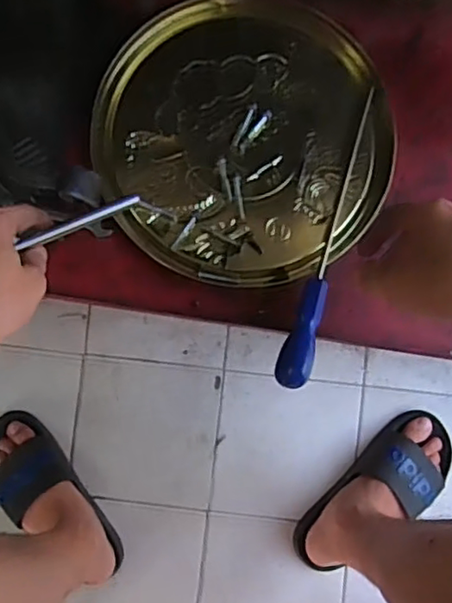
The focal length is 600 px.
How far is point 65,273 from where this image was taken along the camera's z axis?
20.81 inches

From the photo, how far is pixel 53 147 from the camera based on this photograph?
56.3 cm

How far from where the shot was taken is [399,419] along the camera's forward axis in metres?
0.843

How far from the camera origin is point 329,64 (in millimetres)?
592

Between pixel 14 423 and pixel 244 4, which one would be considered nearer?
pixel 244 4

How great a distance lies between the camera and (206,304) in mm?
540

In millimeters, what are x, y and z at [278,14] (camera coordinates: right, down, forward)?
(44, -249, 593)

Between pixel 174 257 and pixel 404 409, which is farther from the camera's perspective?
pixel 404 409

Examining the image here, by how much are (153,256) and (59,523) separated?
366 millimetres

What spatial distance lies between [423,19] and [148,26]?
0.252 meters

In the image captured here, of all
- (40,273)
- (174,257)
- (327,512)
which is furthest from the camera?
(327,512)

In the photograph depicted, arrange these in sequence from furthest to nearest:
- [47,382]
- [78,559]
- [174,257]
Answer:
[47,382] → [78,559] → [174,257]

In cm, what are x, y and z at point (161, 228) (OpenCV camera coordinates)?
(-5.8, -6.2, 55.0)

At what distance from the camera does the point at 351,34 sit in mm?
597

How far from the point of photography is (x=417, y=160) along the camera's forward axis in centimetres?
58.3

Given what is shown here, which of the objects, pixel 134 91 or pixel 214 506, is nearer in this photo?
pixel 134 91

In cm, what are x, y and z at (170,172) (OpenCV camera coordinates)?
(-5.1, -11.1, 56.5)

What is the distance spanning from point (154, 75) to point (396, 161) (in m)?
0.231

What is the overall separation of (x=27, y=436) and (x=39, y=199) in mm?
368

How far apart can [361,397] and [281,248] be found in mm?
382

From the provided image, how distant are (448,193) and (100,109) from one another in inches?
12.64

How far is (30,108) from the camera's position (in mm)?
574

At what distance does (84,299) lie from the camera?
1.745ft
